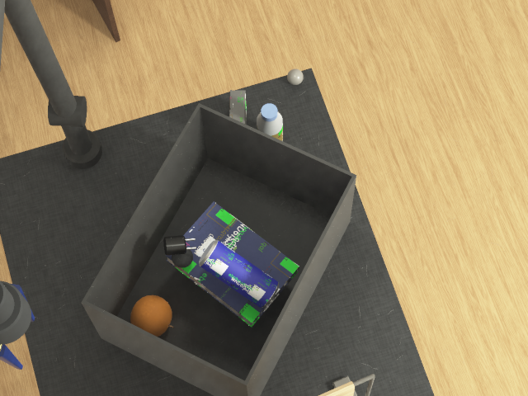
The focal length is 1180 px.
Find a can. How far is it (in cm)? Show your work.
Position in the image: (238, 274)
Opposite edges: (205, 251), (273, 297)
Apparent size = sqrt((273 - 205)^2 + (297 - 251)^2) = 82 px
Actual size ≈ 13.7 cm
Distance = focal length * actual size / apparent size = 1180 * 13.7 / 82 = 197.1 cm
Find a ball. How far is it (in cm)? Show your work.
Position in the image: (182, 259)
Opposite edges: (173, 262), (192, 256)
Apparent size = sqrt((192 - 173)^2 + (262 - 256)^2) = 20 px
Actual size ≈ 3.4 cm
Distance = focal length * actual size / apparent size = 1180 * 3.4 / 20 = 200.6 cm
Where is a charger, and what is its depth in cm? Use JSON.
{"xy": [176, 245], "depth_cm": 198.0}
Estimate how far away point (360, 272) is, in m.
2.133
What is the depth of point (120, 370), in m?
2.073
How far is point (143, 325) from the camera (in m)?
2.033
